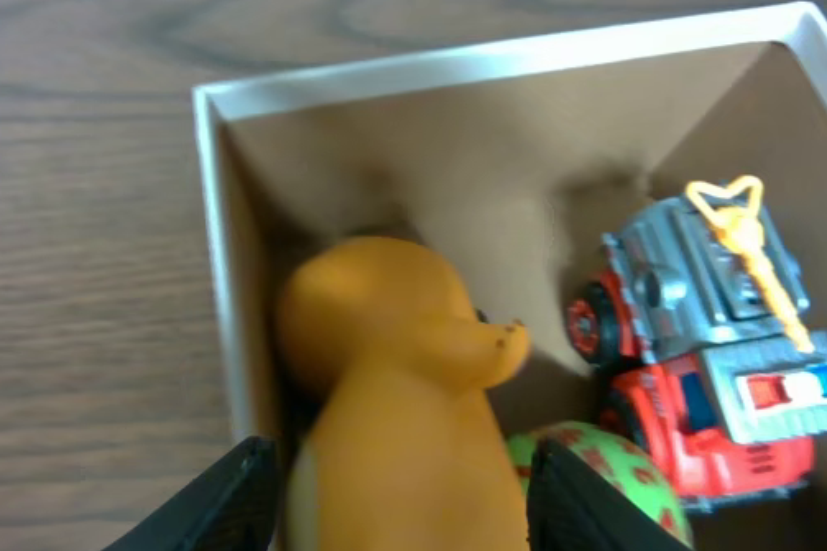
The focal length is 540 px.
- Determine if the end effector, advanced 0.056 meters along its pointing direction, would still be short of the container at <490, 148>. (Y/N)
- Y
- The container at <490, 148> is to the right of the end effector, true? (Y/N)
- Y
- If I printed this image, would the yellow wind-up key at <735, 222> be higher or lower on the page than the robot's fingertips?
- In the image, the yellow wind-up key at <735, 222> appears higher than the robot's fingertips.
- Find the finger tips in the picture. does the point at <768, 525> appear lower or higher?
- In the picture, the point at <768, 525> appears lower than the finger tips.
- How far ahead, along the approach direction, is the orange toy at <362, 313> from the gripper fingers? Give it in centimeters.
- I'd say 6.9 centimeters.
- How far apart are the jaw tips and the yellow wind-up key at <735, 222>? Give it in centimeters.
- The yellow wind-up key at <735, 222> is 13.5 centimeters away.
